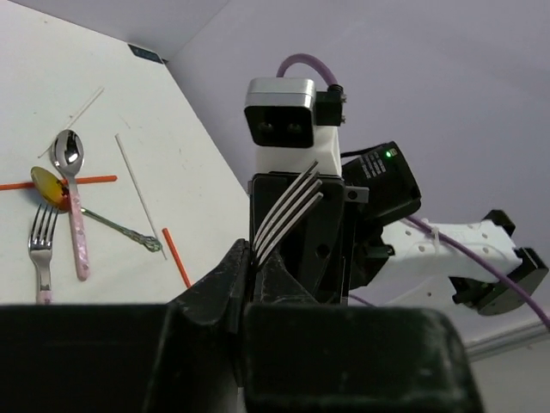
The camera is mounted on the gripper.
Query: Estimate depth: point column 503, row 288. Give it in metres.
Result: About 0.411 metres
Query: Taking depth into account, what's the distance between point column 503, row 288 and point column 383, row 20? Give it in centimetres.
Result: About 60.3 centimetres
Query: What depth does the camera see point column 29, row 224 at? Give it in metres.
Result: About 0.377 metres
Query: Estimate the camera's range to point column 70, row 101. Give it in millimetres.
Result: About 525 millimetres
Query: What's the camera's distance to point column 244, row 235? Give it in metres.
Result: About 0.750 metres
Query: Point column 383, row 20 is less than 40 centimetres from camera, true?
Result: No
